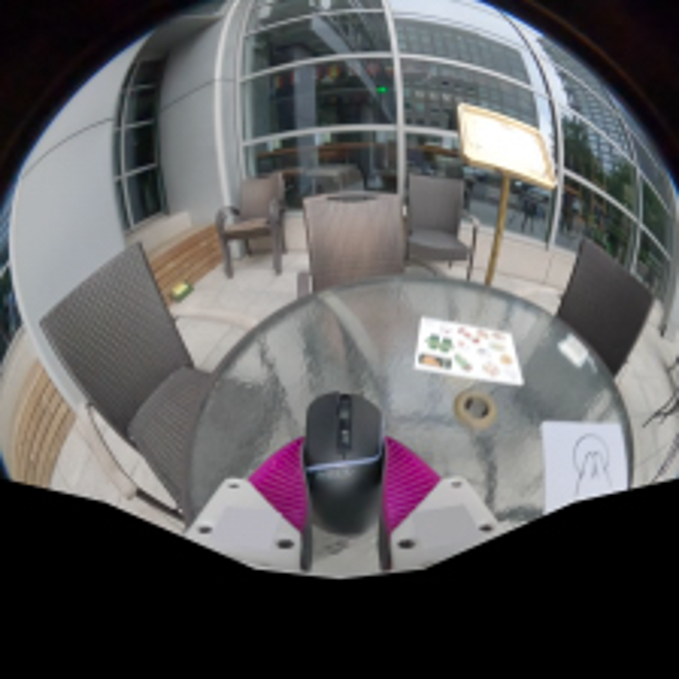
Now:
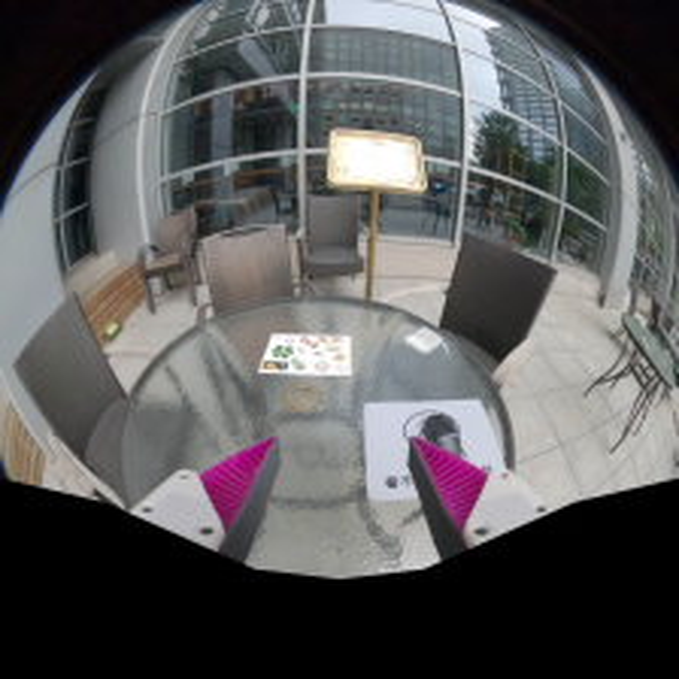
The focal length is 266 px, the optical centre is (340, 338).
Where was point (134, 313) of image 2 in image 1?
[208, 275]
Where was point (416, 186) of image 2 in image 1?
[546, 179]
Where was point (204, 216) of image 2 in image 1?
[292, 184]
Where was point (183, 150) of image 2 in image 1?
[266, 117]
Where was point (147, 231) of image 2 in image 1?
[227, 194]
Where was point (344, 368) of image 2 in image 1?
[514, 374]
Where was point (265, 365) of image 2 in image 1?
[420, 358]
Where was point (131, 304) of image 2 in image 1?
[205, 266]
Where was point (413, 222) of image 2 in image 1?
[511, 217]
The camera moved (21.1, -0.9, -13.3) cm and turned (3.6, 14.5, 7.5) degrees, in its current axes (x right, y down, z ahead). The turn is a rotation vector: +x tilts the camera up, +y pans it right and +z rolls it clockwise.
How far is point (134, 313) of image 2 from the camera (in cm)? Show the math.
In image 1: (208, 275)
Lens distortion: too large to triangulate
Estimated depth ≈ 232.4 cm
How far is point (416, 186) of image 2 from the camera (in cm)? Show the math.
In image 1: (546, 179)
Lens distortion: too large to triangulate
Estimated depth ≈ 97.7 cm
